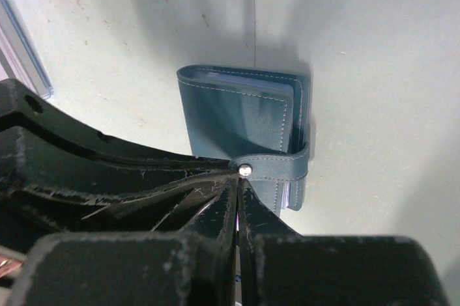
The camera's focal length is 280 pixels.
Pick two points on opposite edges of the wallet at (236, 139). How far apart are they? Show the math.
Actual span ≈ 7.7 cm
Endpoints: (189, 139), (307, 141)
Span in pixels = √((307 − 189)² + (141 − 139)²) = 118 px
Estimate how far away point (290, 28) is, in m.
0.138
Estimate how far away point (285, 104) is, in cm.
14.6
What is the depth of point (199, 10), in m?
0.153
